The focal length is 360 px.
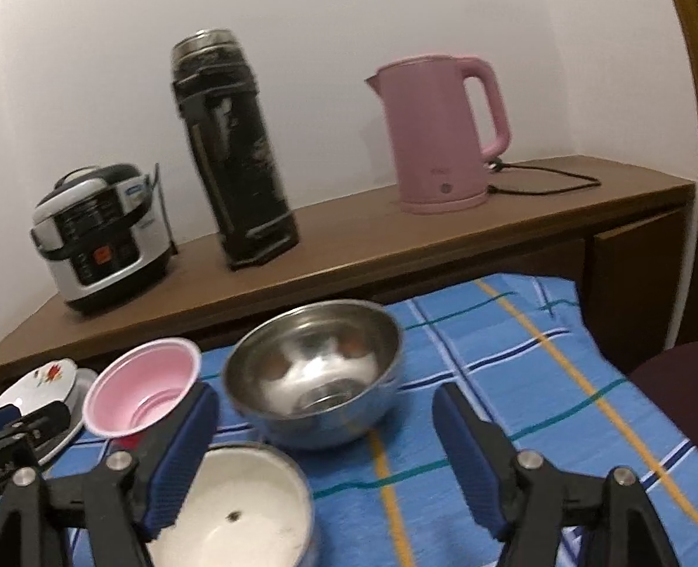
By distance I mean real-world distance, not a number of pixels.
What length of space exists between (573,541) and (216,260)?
55.6cm

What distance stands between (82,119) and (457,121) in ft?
2.60

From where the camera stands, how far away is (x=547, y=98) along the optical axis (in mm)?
734

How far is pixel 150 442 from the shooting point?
0.07 meters

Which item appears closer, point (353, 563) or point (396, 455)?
point (353, 563)

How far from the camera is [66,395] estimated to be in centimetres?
27.4

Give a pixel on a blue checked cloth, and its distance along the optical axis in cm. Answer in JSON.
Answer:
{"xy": [539, 393], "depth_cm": 22.6}

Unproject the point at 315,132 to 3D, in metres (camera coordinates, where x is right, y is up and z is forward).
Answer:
(-0.068, 0.320, 0.710)

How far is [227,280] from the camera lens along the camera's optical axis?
44.0 centimetres

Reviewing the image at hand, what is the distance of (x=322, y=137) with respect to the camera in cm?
71.6

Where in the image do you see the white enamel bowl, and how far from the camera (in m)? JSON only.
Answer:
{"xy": [232, 527], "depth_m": 0.175}

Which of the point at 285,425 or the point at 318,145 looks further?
the point at 318,145

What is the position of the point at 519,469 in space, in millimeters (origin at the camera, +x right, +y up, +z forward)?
(38, -40, 65)

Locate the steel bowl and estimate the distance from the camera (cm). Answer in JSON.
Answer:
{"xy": [314, 372], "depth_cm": 26.7}

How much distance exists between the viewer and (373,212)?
58.3cm

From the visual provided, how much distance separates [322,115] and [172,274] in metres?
0.45

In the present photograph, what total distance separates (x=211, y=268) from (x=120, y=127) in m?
0.46

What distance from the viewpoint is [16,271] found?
551mm

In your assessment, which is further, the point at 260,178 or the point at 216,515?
the point at 260,178

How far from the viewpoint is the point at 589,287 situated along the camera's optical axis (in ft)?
1.51
